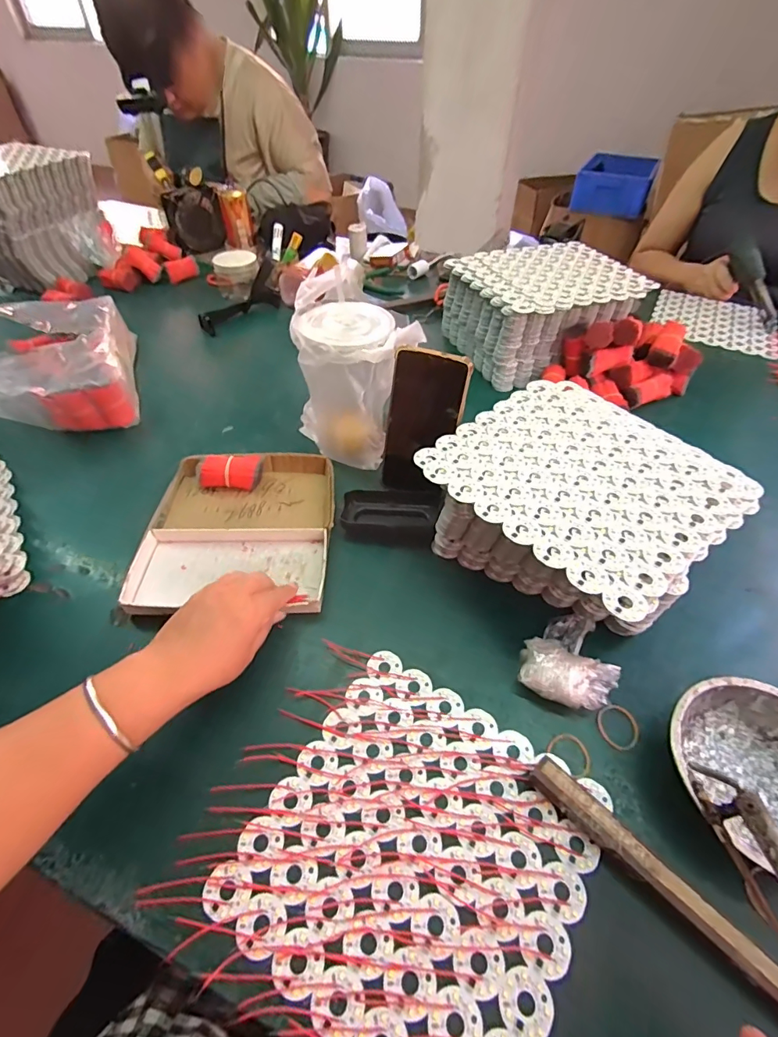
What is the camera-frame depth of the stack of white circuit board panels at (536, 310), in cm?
75.9
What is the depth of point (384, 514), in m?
0.509
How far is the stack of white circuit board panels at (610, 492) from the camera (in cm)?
46.6
